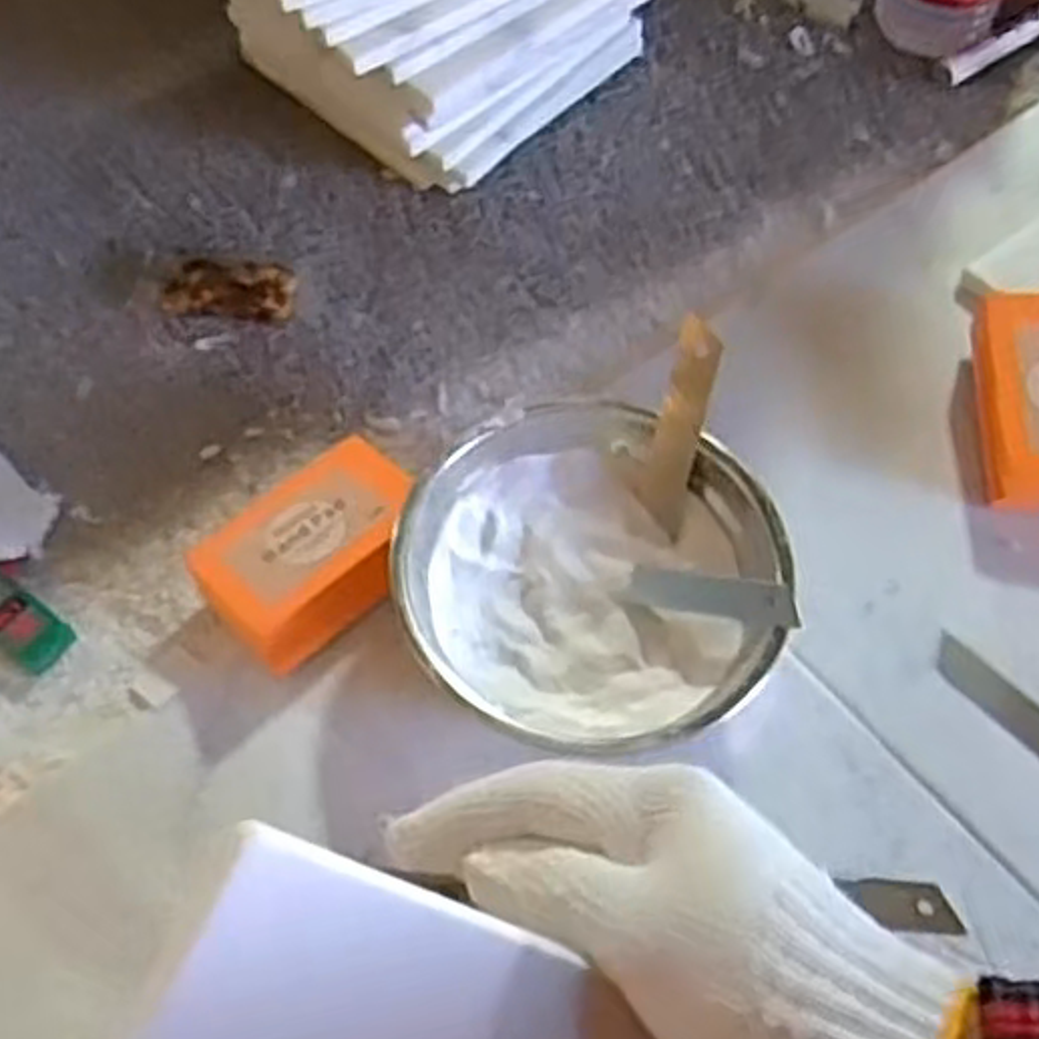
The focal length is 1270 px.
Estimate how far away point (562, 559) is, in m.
0.479
